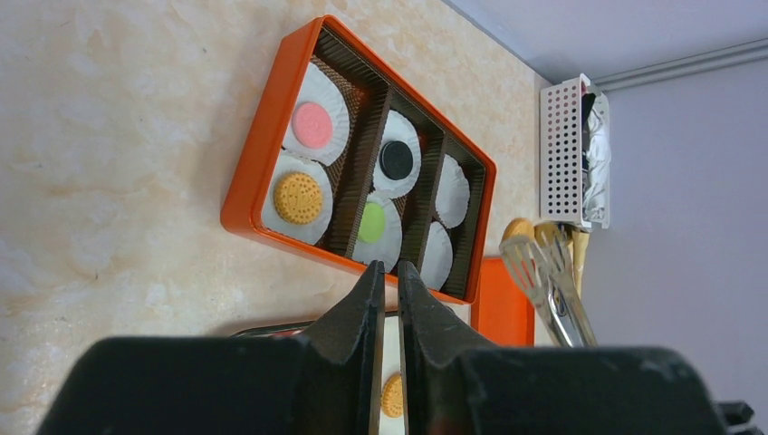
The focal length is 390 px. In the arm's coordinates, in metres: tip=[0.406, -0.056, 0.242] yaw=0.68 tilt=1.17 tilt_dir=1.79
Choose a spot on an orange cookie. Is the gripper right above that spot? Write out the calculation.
Orange cookie: at (297, 195)
Spot straight below the gripper: (183, 261)
Offset right in the image ≈ 0.091 m
Offset up in the image ≈ 0.060 m
Image right, in the arm's axes = (cos(yaw), sin(yaw)) = (cos(0.68), sin(0.68)) = (0.778, 0.629)
Image up, in the arm's axes = (-sin(yaw), cos(yaw)) = (-0.629, 0.778)
Move = offset right × image right + offset up × image up = 0.091 × (0.778, 0.629) + 0.060 × (-0.629, 0.778) = (0.033, 0.104) m
Target = tip + move = (0.406, -0.056) + (0.033, 0.104) = (0.439, 0.048) m
Length of the move = √(0.033² + 0.104²) = 0.109 m
Lined up (within 0.02 m)? 0.109 ≥ 0.02, so no
